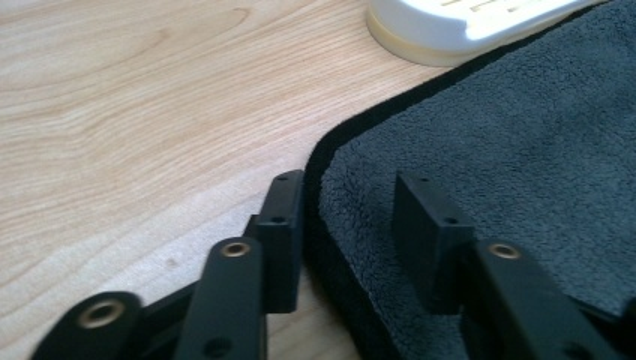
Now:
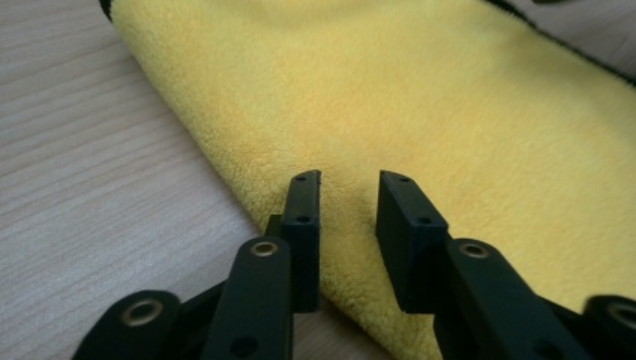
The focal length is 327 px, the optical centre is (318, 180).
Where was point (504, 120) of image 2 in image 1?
out of view
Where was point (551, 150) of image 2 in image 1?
out of view
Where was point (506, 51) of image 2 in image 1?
out of view
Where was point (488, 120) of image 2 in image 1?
out of view
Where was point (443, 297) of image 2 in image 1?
on the gripper
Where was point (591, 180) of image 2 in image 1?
out of view
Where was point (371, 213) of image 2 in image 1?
moved
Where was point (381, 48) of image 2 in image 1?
out of view
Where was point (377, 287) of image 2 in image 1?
moved
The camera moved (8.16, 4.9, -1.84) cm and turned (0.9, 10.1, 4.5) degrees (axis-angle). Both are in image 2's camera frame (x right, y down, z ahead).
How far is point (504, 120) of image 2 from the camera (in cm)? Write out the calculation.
In image 1: out of view, so can't triangulate
Estimated depth ≈ 14.3 cm
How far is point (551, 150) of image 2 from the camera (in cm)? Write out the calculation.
In image 1: out of view, so can't triangulate
Estimated depth ≈ 13.5 cm
